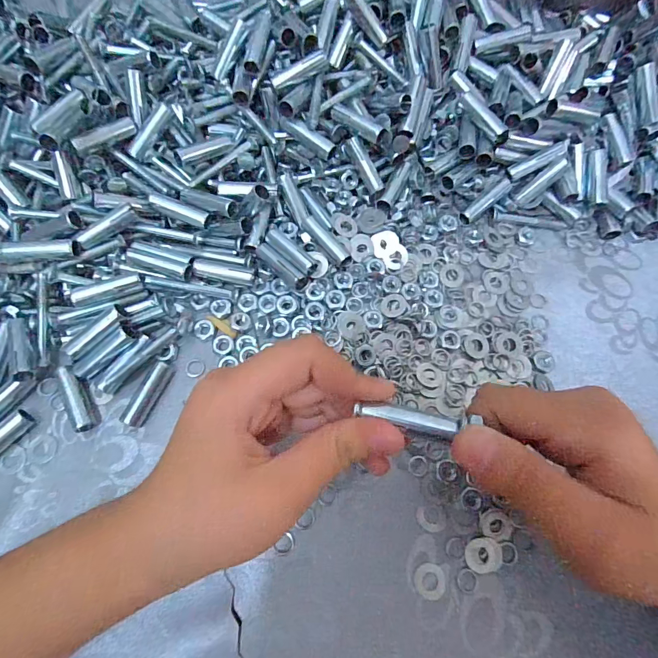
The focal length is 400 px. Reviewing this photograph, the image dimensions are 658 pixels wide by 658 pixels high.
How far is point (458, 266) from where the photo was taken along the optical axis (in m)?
0.27

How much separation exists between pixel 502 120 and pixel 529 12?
112 mm

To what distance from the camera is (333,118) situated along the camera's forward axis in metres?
0.27

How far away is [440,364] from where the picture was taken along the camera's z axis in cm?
24.7

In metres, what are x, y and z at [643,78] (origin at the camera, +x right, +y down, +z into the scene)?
(0.219, -0.175, 0.276)

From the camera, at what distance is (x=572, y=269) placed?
0.28 m

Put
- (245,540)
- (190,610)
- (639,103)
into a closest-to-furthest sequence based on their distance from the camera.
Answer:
(245,540)
(190,610)
(639,103)

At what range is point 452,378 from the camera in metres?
0.24

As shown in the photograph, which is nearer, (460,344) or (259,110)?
(460,344)

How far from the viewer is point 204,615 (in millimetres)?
196

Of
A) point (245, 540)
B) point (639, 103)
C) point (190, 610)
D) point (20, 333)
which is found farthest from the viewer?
point (639, 103)

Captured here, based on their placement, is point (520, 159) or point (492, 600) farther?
point (520, 159)

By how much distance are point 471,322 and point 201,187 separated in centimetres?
20.4

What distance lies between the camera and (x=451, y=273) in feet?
0.87

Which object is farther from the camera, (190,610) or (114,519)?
(190,610)

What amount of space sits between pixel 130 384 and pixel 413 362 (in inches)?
6.80

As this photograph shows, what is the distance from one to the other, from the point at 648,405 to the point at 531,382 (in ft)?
0.26

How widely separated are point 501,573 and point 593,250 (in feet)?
0.73

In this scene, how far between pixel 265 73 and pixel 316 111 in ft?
0.16

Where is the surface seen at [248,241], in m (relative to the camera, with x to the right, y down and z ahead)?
(-0.053, -0.058, 0.261)

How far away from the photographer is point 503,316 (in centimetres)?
26.1

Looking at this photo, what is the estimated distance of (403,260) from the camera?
0.26 m

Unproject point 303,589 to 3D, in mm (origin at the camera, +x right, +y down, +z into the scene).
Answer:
(-13, 135, 204)
